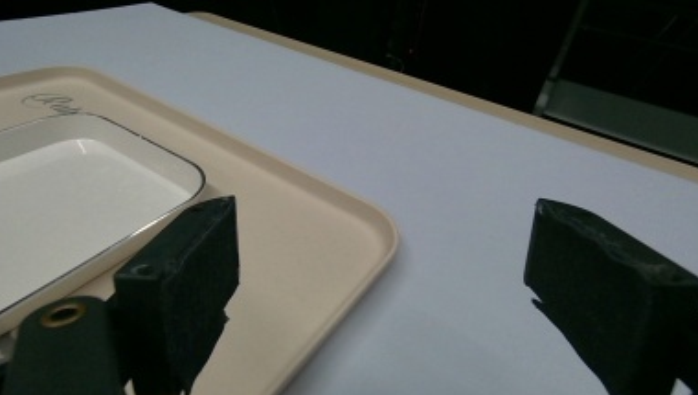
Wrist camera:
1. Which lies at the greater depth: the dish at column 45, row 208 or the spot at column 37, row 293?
It would be the dish at column 45, row 208.
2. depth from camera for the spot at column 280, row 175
Approximately 28.2 centimeters.
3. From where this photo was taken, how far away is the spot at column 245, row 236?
Close to 23.5 centimeters.
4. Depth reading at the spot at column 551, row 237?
Somewhere near 8.8 centimeters.
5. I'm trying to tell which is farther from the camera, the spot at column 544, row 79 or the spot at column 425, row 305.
the spot at column 544, row 79
